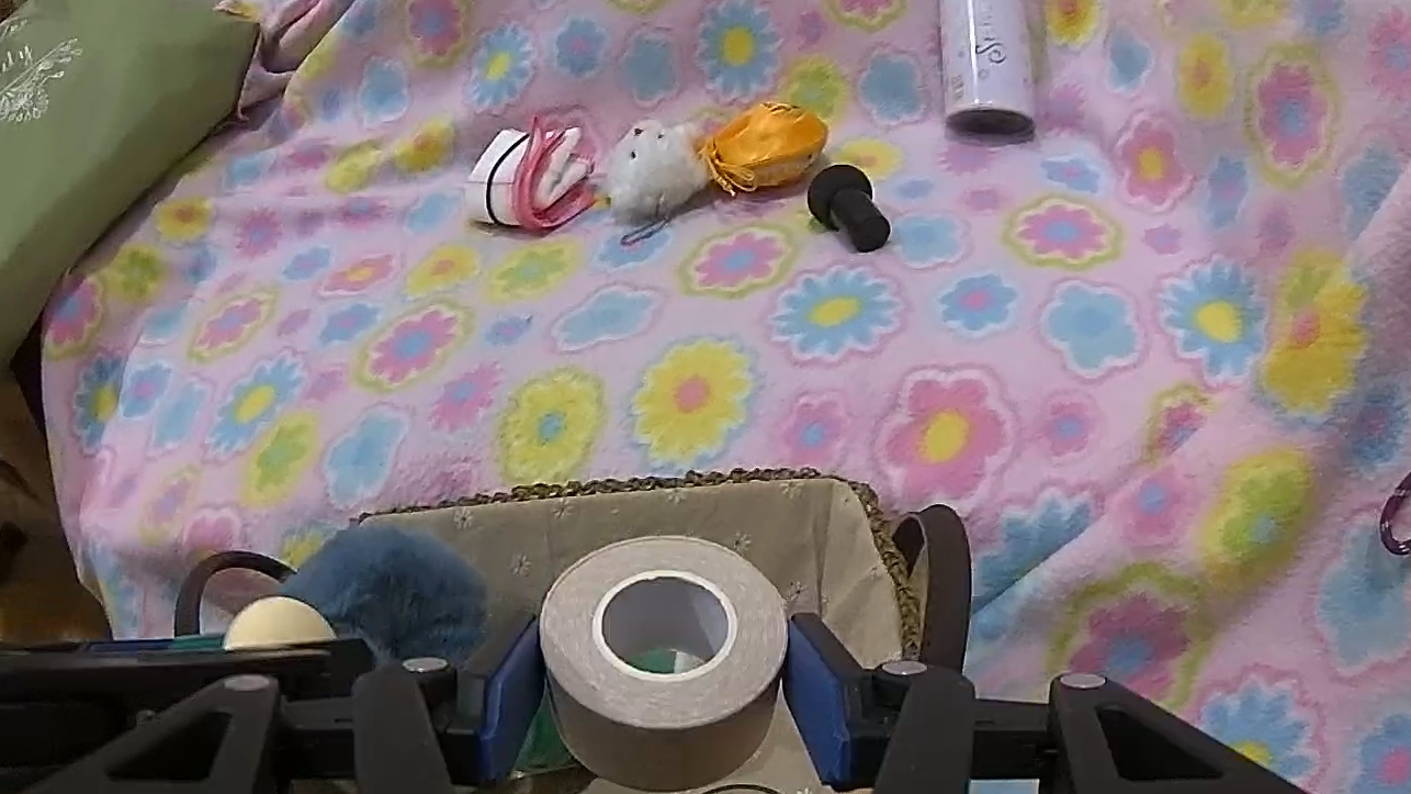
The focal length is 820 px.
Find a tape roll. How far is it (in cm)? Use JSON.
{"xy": [661, 630], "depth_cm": 14.6}
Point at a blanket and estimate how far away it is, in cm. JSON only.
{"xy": [1167, 338], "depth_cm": 31.7}
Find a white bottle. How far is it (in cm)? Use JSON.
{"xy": [984, 36], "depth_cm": 46.8}
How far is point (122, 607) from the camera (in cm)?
41.0
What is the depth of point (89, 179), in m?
0.496
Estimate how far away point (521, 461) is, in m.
0.363
